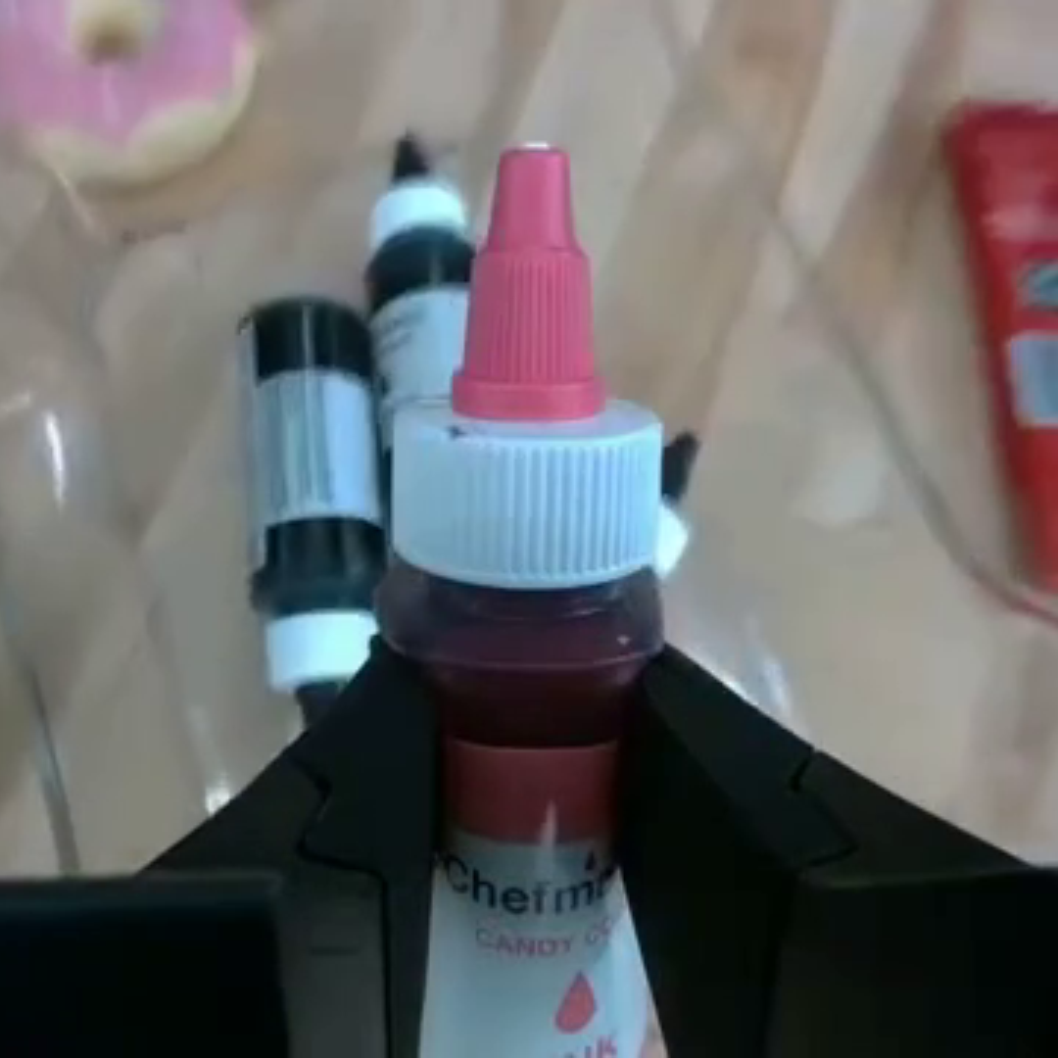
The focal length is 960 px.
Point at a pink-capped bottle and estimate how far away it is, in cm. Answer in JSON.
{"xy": [521, 603], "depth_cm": 9.1}
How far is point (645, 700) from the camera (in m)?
0.086
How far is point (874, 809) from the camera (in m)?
0.065
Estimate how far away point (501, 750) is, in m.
0.088
